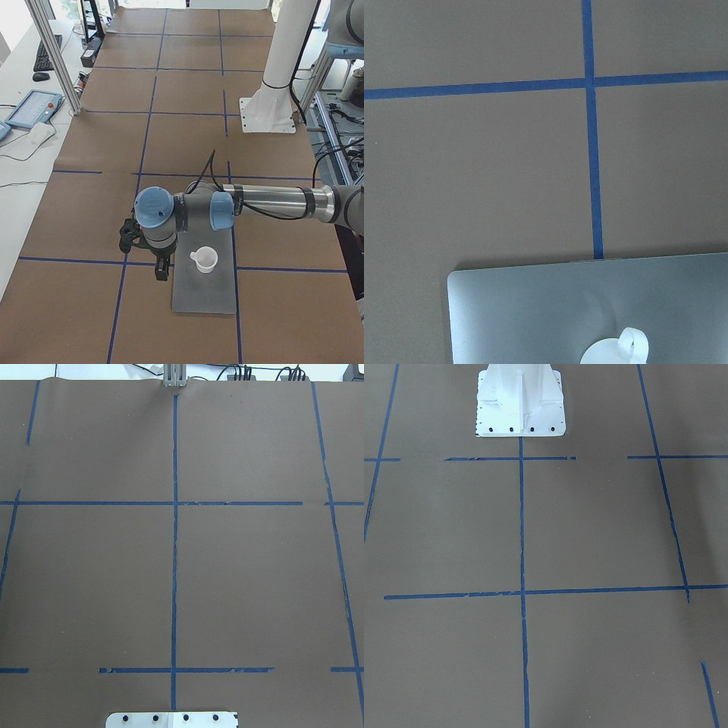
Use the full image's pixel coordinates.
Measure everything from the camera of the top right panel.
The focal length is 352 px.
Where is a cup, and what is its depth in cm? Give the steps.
Location: (616, 353)
Edges: (591, 345), (648, 345)
Apparent size = 648 - 591 = 57 px
True size: about 5.7 cm
Depth = focal length * true size / apparent size = 352 * 5.7 / 57 = 35.2 cm
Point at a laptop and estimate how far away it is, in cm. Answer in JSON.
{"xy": [537, 304], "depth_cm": 36.2}
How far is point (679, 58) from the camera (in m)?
0.362
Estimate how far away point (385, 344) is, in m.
0.372
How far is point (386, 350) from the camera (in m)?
0.372
